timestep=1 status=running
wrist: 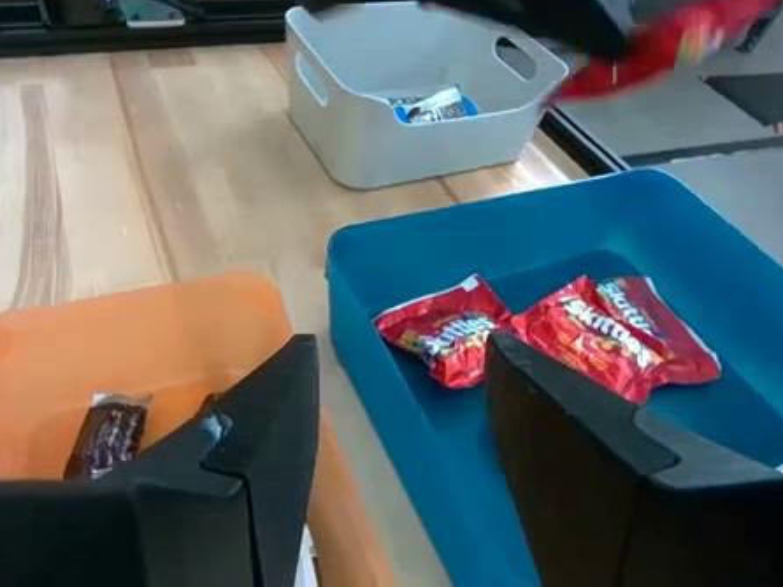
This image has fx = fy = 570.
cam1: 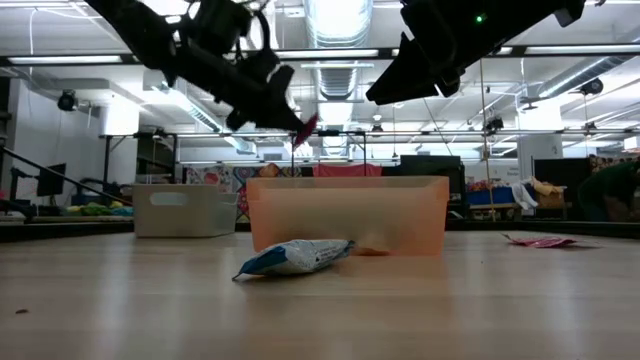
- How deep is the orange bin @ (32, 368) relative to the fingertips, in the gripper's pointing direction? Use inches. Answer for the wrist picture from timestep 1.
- 4.7 inches
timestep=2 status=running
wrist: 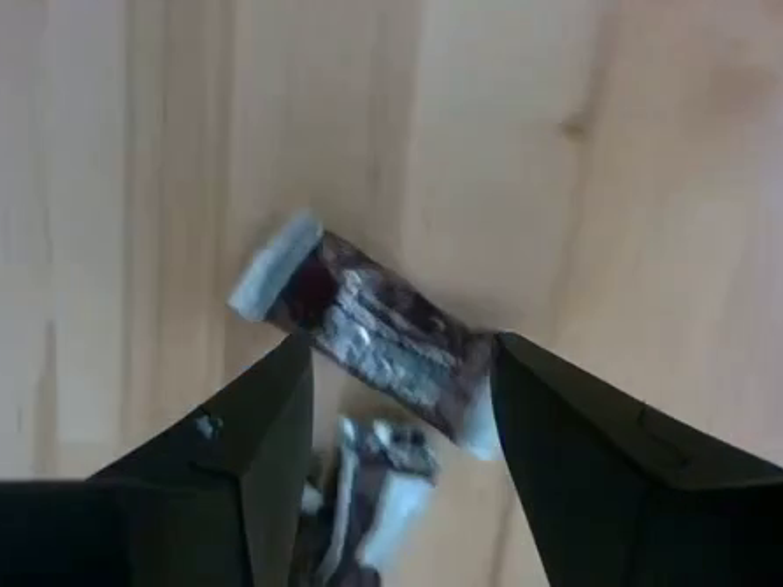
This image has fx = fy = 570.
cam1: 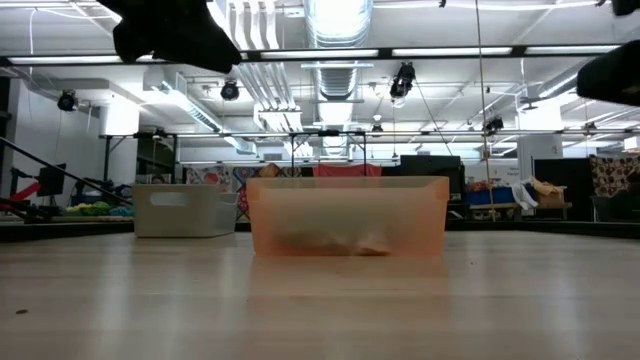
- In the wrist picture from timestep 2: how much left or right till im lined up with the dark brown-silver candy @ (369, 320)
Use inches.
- 0.4 inches left
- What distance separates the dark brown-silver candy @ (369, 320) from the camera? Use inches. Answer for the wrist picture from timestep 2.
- 5.5 inches
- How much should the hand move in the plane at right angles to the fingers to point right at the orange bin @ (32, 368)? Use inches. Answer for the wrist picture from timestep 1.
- 6.1 inches left / 2.8 inches down
